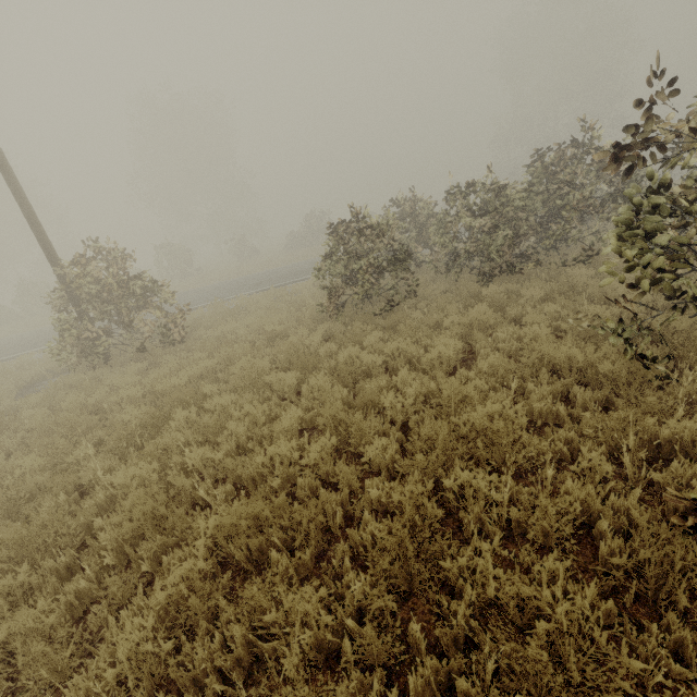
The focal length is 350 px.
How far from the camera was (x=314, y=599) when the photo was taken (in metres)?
2.76

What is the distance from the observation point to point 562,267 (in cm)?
928

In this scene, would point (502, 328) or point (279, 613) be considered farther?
point (502, 328)

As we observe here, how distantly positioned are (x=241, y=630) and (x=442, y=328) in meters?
6.75

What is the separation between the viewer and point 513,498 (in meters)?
3.73

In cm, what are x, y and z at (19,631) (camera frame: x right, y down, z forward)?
(-287, 246, 304)

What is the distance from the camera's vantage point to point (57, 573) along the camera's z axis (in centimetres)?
387

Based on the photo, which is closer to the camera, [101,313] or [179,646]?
[179,646]

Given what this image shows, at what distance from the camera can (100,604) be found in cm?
343

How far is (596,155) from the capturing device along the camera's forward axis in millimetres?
4367

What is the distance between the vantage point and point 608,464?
3.47 m

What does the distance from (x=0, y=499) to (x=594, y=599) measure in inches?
282

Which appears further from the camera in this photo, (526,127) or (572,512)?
(526,127)

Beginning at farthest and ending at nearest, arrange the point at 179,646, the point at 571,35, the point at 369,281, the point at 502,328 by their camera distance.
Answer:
1. the point at 571,35
2. the point at 369,281
3. the point at 502,328
4. the point at 179,646

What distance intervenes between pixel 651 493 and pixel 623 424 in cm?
70

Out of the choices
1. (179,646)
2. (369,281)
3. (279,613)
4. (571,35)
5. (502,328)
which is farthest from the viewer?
(571,35)

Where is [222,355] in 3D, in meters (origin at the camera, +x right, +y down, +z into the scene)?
(-3.13, 0.18, 8.66)
